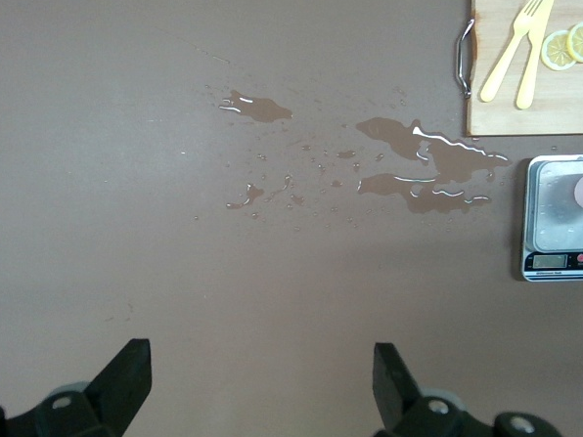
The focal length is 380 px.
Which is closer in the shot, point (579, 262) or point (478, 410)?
point (579, 262)

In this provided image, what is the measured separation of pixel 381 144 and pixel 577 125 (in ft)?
1.003

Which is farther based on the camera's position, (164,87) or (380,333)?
(380,333)

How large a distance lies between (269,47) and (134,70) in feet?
0.700

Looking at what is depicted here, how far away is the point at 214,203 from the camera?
2.022ft

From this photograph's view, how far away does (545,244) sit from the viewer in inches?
23.43

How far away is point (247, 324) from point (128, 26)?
1.677 feet

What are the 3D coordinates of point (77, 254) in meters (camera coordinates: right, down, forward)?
(-0.356, 0.060, 0.623)

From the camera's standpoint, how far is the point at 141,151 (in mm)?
602

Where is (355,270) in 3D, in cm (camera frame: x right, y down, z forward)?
(10.7, 8.7, 63.5)

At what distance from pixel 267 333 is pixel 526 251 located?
1.457ft

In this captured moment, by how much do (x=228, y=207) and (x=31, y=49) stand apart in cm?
38.8

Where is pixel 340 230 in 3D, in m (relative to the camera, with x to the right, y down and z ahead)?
(0.081, 0.019, 0.626)

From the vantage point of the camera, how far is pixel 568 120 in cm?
59.4

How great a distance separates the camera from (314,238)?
627mm

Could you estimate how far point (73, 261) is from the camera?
2.049 ft

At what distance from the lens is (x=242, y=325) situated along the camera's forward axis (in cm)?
64.5

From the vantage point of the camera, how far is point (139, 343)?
0.143m

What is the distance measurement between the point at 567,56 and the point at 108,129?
2.359 ft

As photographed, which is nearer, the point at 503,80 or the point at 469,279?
the point at 503,80

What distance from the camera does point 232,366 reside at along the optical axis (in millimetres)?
654
